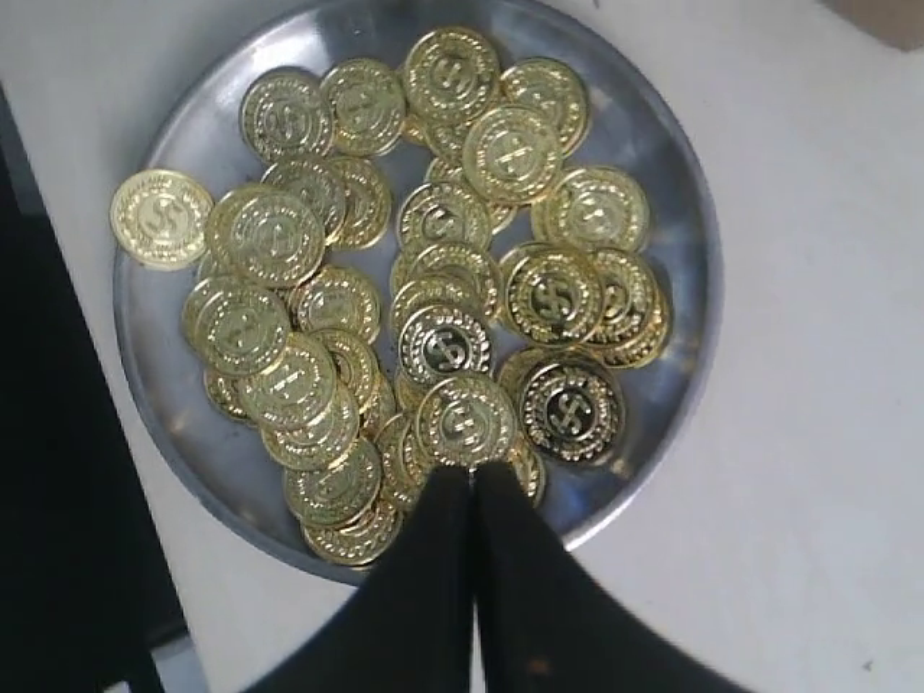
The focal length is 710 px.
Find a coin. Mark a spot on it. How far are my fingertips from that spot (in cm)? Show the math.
Where the fingertips would meet: pixel (456, 508), depth ≈ 12.0 cm
Coin: pixel (459, 419), depth ≈ 23.6 cm
Forward = object depth − fingertip depth = 23.6 − 12.0 = 11.6 cm
Right of the fingertips ≈ 0.1 cm
Down from the fingertips ≈ 0.1 cm
Total distance = √(forward² + right² + down²) = √(11.6² + 0.1² + 0.1²) = 11.6 cm
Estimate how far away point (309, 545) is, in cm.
23.6
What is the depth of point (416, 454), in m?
0.237
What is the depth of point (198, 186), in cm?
25.3
